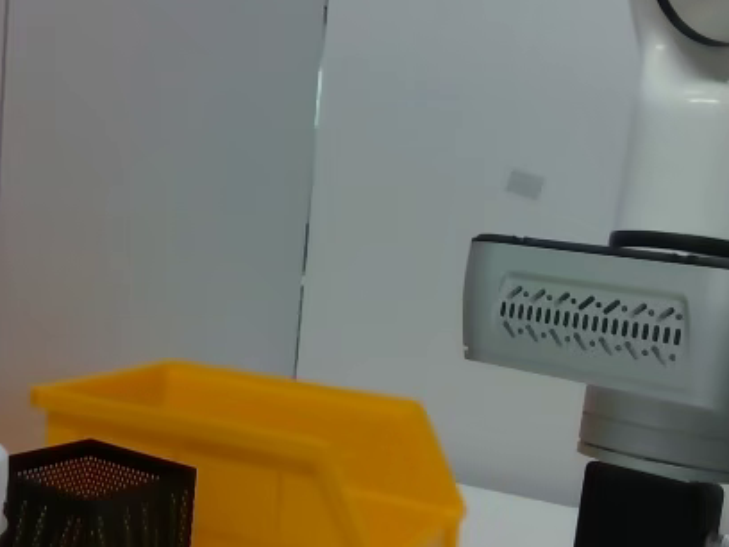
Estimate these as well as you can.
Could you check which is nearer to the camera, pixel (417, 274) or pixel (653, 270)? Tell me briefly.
I'd say pixel (653, 270).
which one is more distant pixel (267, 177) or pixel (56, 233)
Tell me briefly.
Pixel (267, 177) is the farther one.
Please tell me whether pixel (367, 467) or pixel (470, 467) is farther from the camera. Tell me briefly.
Pixel (470, 467) sits farther back.
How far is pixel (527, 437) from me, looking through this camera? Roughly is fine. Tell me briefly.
Its depth is about 95 centimeters.
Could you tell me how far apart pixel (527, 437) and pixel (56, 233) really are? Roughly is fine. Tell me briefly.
It comes to 46 centimeters.
